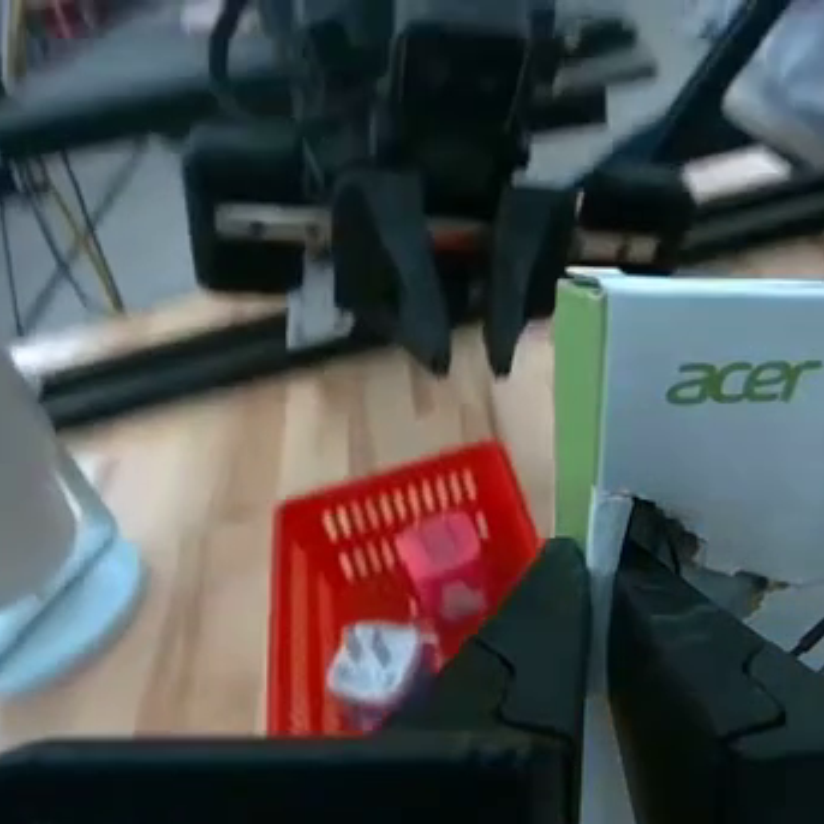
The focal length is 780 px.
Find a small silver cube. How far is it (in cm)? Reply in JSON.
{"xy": [368, 661], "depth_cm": 30.5}
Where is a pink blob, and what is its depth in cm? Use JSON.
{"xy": [445, 558], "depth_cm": 34.1}
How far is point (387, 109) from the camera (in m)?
0.28
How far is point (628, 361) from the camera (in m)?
0.09
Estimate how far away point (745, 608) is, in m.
0.11
